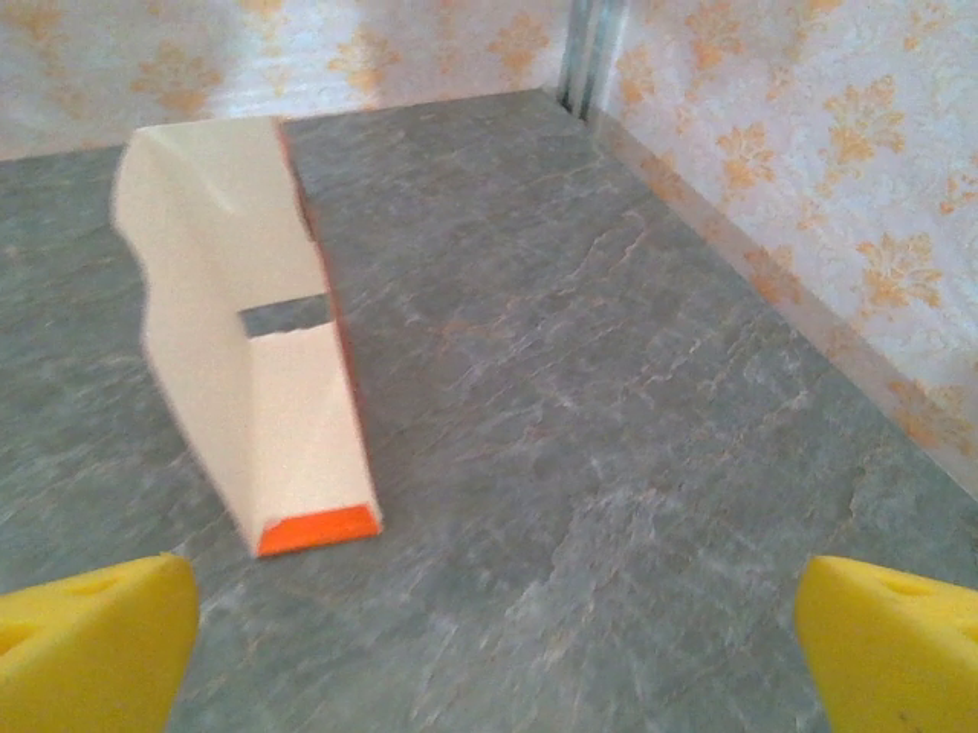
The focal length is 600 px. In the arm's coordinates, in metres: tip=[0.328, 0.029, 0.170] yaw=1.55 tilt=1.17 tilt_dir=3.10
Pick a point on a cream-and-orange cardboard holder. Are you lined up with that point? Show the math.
Cream-and-orange cardboard holder: pixel (229, 231)
Spot straight below the gripper: below the image
Gap right in the image ≈ -0.117 m
Gap up in the image ≈ 0.186 m
Image right, in the arm's axes = (cos(yaw), sin(yaw)) = (cos(1.55), sin(1.55)) = (0.021, 1.000)
Image up, in the arm's axes = (-sin(yaw), cos(yaw)) = (-1.000, 0.021)
Move = gap right × image right + gap up × image up = -0.117 × (0.021, 1.000) + 0.186 × (-1.000, 0.021) = (-0.188, -0.113) m
New position = tip + move = (0.328, 0.029) + (-0.188, -0.113) = (0.140, -0.084) m
Distance to move = √((-0.188)² + (-0.113)²) = 0.219 m
Lined up (within 0.02 m)? 0.219 ≥ 0.02, so no
